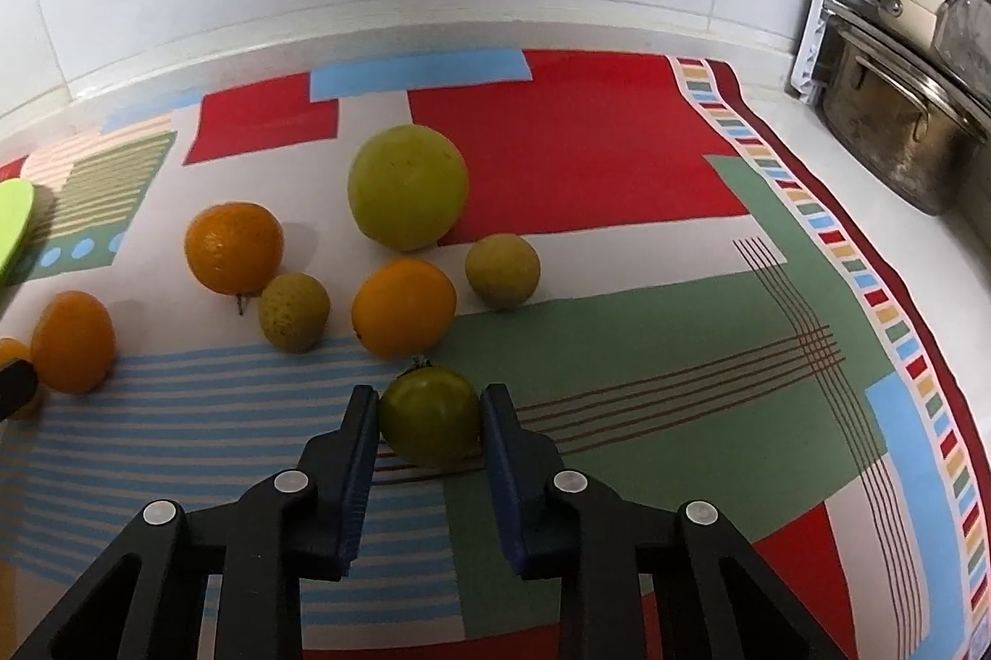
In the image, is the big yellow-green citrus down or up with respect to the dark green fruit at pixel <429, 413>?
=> up
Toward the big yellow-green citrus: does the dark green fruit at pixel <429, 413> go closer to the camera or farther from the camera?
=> farther
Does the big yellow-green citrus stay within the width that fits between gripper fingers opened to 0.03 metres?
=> no
